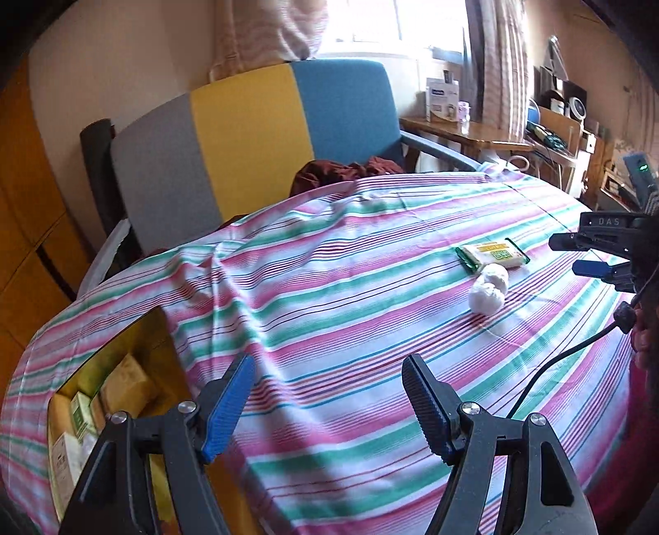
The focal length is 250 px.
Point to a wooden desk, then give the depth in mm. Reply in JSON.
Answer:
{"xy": [466, 132], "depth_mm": 812}

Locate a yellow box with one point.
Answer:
(103, 395)

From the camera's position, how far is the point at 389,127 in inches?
32.46

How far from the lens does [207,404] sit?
74 millimetres

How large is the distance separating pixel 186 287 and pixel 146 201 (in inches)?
27.01

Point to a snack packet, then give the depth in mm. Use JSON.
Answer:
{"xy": [492, 254], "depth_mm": 287}

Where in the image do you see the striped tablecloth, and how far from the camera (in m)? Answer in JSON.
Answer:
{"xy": [330, 296], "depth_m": 0.292}

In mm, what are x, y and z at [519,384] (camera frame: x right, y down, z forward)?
(187, 94, 179)

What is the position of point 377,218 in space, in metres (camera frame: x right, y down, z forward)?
(0.082, -0.113, 0.397)

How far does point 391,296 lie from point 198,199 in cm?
80.3

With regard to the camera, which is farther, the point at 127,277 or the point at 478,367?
the point at 127,277

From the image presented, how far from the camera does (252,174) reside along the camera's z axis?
2.611ft

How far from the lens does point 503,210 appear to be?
39.6 centimetres

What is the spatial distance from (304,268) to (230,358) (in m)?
0.144

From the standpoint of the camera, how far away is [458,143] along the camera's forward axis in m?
0.860

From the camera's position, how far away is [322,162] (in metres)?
0.620

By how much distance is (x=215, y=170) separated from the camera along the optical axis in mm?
748

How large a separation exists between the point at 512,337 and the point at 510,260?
12.2 centimetres

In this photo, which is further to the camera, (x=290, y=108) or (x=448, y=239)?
(x=290, y=108)

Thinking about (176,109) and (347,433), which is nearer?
(347,433)

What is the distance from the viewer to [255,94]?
0.655 m
